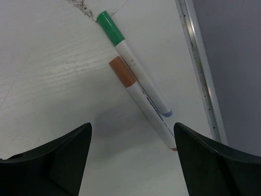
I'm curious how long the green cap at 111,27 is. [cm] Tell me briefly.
It's about 3.1 centimetres long.

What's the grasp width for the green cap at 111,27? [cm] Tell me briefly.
I'd put it at 1.2 centimetres.

